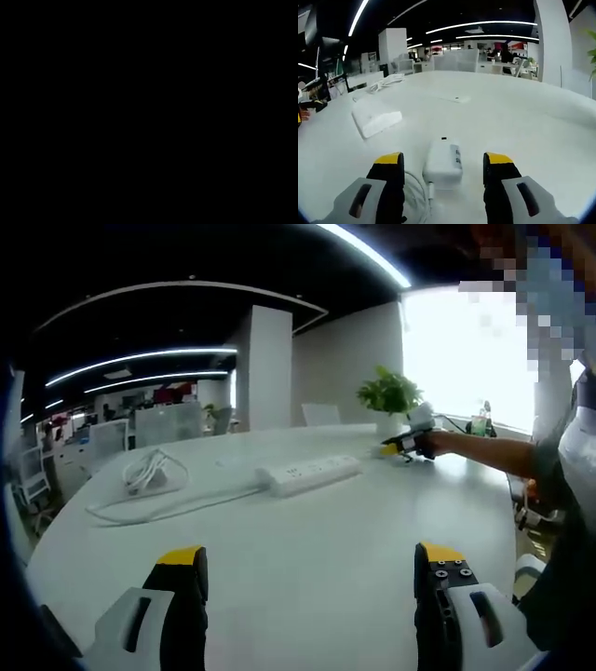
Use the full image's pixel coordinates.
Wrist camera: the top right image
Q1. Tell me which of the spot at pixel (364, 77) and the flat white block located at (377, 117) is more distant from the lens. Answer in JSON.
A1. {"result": "spot at pixel (364, 77)"}

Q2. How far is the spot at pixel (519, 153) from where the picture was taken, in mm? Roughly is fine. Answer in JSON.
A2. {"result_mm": 136}

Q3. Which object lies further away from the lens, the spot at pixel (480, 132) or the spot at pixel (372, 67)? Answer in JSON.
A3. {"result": "spot at pixel (372, 67)"}

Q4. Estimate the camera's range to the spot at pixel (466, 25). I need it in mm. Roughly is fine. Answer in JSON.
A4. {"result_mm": 3720}

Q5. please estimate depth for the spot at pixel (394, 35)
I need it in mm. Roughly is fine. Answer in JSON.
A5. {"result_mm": 3660}

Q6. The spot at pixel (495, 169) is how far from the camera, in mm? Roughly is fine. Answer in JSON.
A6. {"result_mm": 76}

